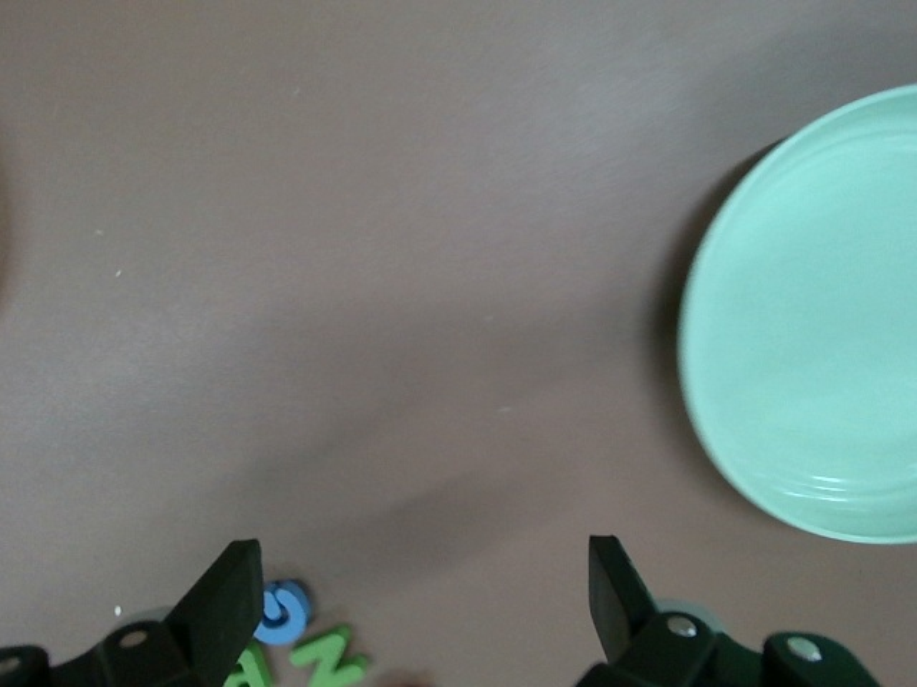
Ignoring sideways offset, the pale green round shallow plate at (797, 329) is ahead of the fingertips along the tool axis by 4 in.
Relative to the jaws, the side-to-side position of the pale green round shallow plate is 7 in to the right.
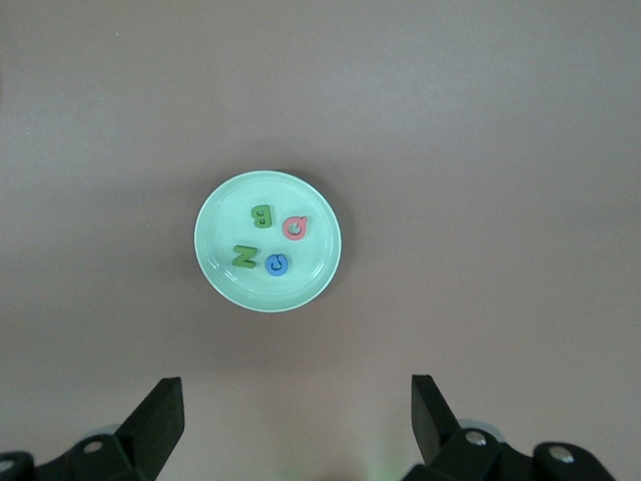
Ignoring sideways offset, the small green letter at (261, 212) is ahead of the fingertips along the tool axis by 15 in.
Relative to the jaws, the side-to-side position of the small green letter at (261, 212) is 3 in to the left.
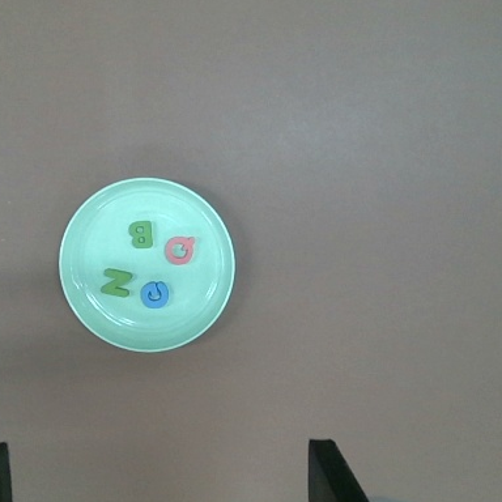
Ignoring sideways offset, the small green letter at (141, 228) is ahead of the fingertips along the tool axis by 17 in.
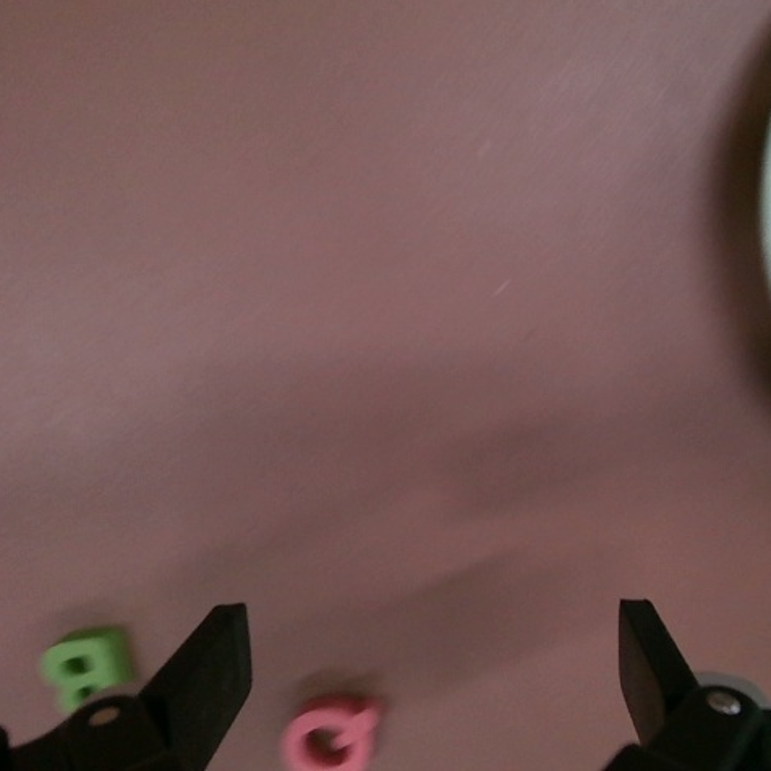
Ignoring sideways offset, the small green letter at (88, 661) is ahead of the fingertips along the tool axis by 2 in.
